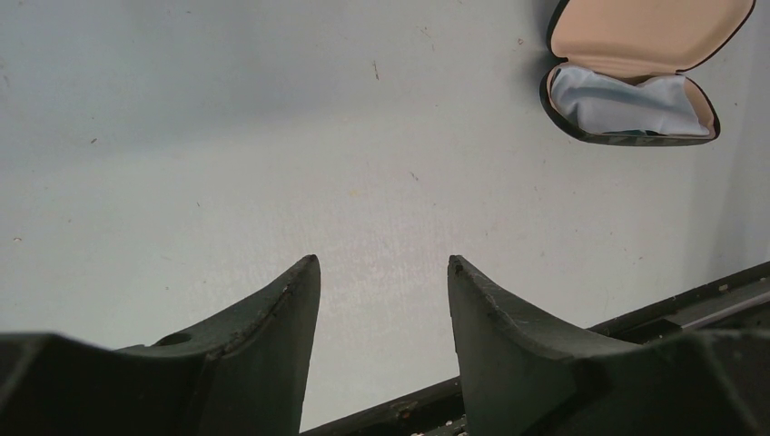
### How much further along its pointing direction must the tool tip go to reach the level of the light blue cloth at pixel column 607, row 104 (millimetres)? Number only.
148

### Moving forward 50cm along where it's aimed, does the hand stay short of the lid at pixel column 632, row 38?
nope

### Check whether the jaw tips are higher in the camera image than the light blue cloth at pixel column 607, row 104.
nope

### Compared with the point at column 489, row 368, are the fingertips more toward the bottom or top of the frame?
top

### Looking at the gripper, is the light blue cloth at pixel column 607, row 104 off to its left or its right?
right

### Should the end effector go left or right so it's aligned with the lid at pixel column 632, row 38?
right

